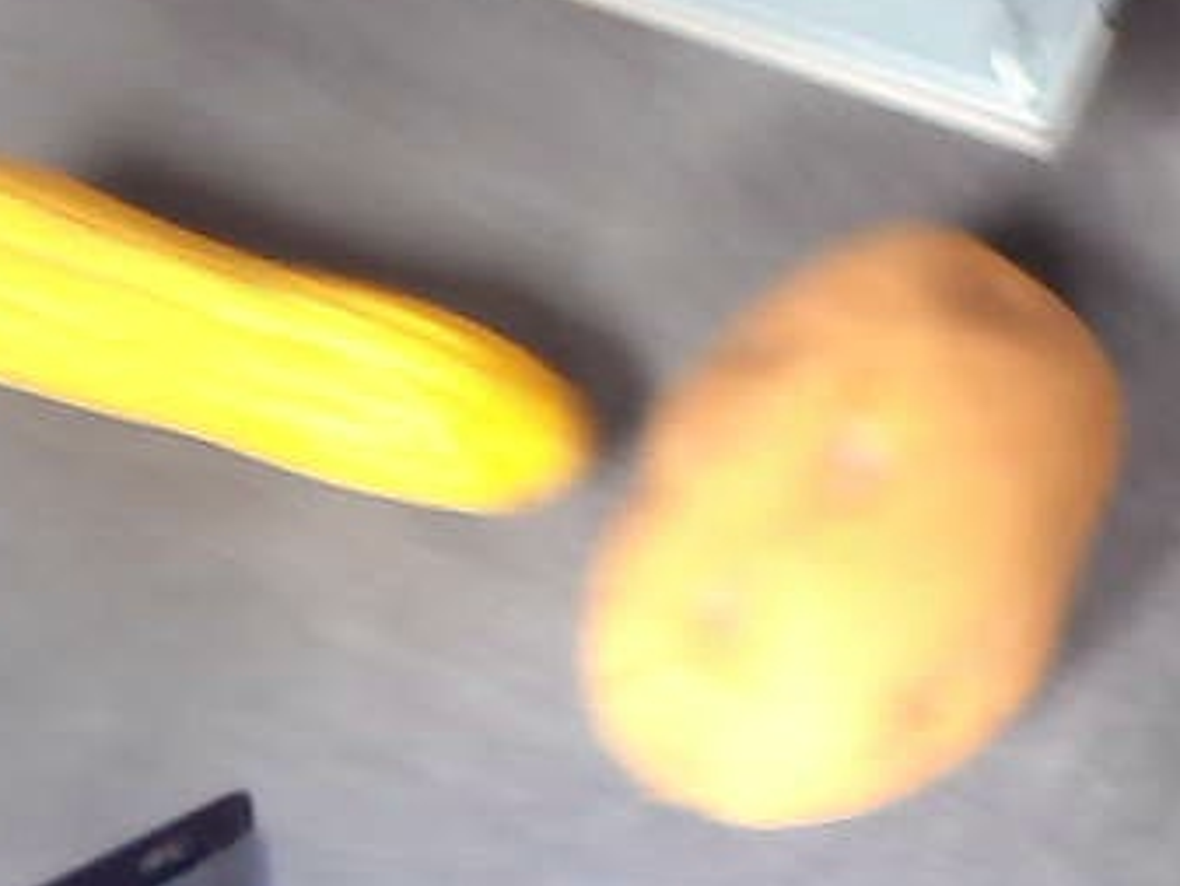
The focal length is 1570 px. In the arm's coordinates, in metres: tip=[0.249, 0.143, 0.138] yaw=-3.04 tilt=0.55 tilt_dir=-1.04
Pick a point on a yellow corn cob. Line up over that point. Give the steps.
Yellow corn cob: at (5, 271)
Where the gripper would land: (1008, 785)
Gap right in the image ≈ -0.161 m
Gap up in the image ≈ 0.083 m
Image right, in the arm's axes = (cos(yaw), sin(yaw)) = (cos(-3.04), sin(-3.04)) = (-0.995, -0.101)
Image up, in the arm's axes = (-sin(yaw), cos(yaw)) = (0.101, -0.995)
Move = gap right * image right + gap up * image up = -0.161 * (-0.995, -0.101) + 0.083 * (0.101, -0.995) = (0.169, -0.066) m
New position = tip + move = (0.249, 0.143) + (0.169, -0.066) = (0.418, 0.077) m
Distance to move = sqrt(0.169^2 + (-0.066)^2) = 0.181 m
Already lined up (within 0.02 m)? 0.181 >= 0.02, so no
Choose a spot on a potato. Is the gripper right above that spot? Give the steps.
Potato: at (838, 569)
Where the gripper would land: (1008, 785)
Gap right in the image ≈ -0.015 m
Gap up in the image ≈ 0.030 m
Image right, in the arm's axes = (cos(yaw), sin(yaw)) = (cos(-3.04), sin(-3.04)) = (-0.995, -0.101)
Image up, in the arm's axes = (-sin(yaw), cos(yaw)) = (0.101, -0.995)
Move = gap right * image right + gap up * image up = -0.015 * (-0.995, -0.101) + 0.030 * (0.101, -0.995) = (0.018, -0.028) m
New position = tip + move = (0.249, 0.143) + (0.018, -0.028) = (0.267, 0.115) m
Distance to move = sqrt(0.018^2 + (-0.028)^2) = 0.033 m
Lined up (within 0.02 m)? 0.033 >= 0.02, so no
